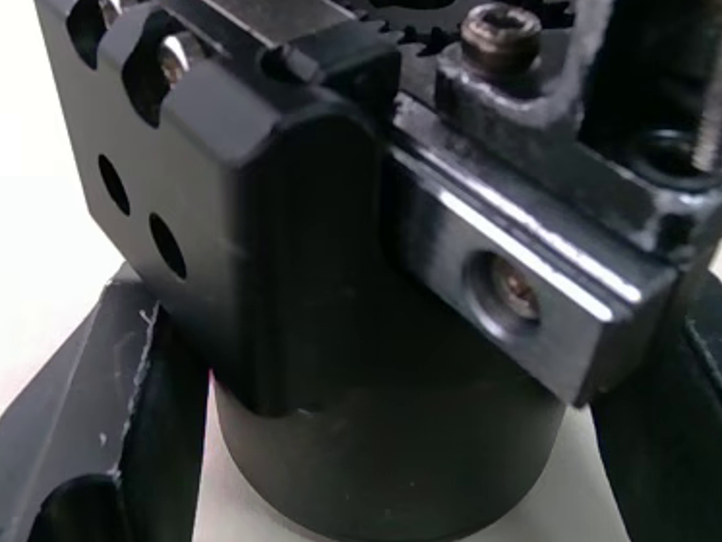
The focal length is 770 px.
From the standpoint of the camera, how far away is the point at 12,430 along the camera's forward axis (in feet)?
0.20

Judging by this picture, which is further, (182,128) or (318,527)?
(318,527)

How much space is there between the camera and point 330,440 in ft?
0.26

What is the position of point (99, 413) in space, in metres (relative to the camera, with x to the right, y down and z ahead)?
(-0.022, 0.012, 0.063)

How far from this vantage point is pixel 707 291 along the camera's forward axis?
7.3 centimetres

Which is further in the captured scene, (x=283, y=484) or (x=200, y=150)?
(x=283, y=484)

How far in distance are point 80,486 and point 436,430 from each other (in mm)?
36

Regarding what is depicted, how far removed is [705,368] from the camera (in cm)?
6.8

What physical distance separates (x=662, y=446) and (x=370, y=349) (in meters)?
0.03

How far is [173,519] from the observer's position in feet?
0.23

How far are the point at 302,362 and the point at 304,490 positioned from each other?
0.03m

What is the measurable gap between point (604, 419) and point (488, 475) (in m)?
0.01

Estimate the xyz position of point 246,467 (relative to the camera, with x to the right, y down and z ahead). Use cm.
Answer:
(-1.4, 2.3, 9.3)

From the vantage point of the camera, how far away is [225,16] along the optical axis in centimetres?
5.9

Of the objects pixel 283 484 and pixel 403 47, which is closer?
pixel 403 47

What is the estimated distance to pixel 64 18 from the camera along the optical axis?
0.208ft

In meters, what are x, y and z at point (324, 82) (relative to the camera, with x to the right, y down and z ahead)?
(-0.003, -0.014, 0.054)

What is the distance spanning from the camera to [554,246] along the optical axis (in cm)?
5.7

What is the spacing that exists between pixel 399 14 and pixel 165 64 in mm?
22

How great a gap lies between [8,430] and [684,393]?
0.06 m

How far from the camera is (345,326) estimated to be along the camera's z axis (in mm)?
65
